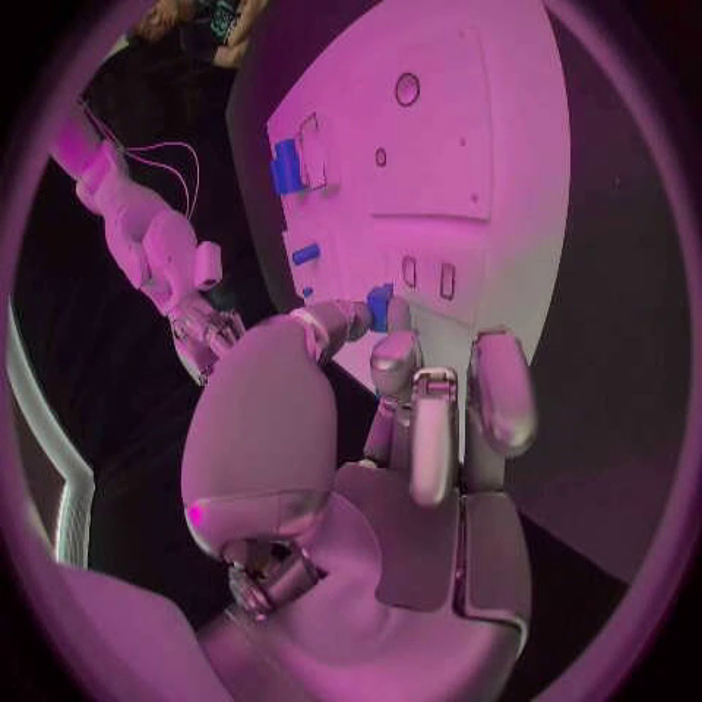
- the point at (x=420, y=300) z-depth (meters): 0.180
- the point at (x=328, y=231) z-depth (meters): 0.249
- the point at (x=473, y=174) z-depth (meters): 0.096
